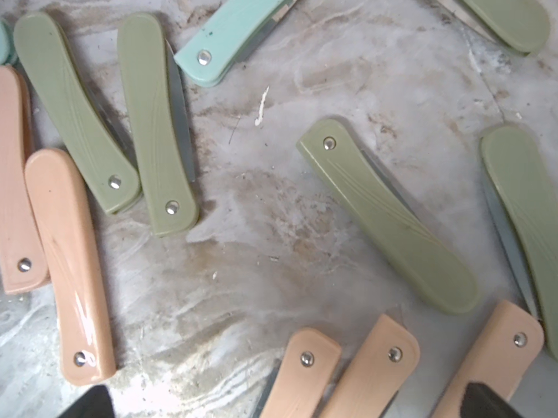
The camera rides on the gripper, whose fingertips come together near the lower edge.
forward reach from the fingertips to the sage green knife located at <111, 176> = 9.2 cm
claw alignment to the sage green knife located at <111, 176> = left 8.2 cm, then up 1.8 cm
